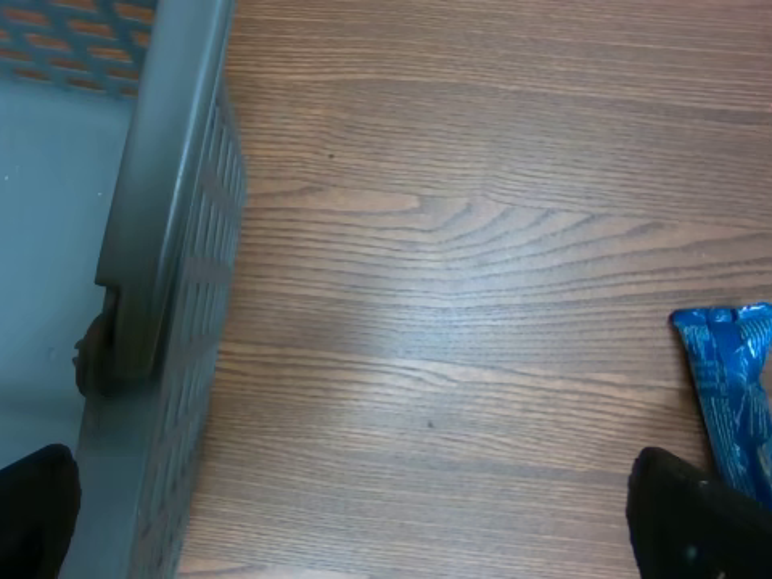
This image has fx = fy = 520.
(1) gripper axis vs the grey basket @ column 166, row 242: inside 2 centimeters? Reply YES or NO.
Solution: NO
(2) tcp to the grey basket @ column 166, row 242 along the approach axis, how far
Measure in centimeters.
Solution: About 7.2 centimeters
